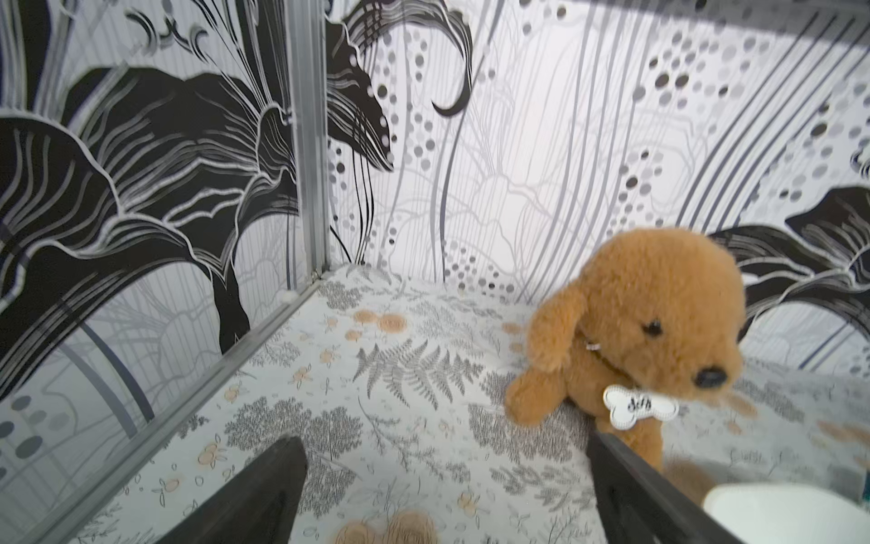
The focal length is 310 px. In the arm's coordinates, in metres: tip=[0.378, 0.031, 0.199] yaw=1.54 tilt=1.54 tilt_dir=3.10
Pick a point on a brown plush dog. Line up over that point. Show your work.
Brown plush dog: pixel (631, 340)
Spot straight below the gripper: below the picture
Offset right in the picture ≈ 0.157 m
Offset up in the picture ≈ 0.123 m
Picture right, in the arm's axes = (cos(yaw), sin(yaw)) = (cos(1.54), sin(1.54)) = (0.031, 1.000)
Picture up, in the arm's axes = (-sin(yaw), cos(yaw)) = (-1.000, 0.031)
Move = offset right · picture right + offset up · picture up = 0.157 · (0.031, 1.000) + 0.123 · (-1.000, 0.031) = (-0.118, 0.161) m
Goal = tip + move = (0.378, 0.031) + (-0.118, 0.161) = (0.260, 0.192) m
Length of the move = √((-0.118)² + 0.161²) = 0.200 m
Lined up already (within 0.02 m)? 0.200 ≥ 0.02, so no
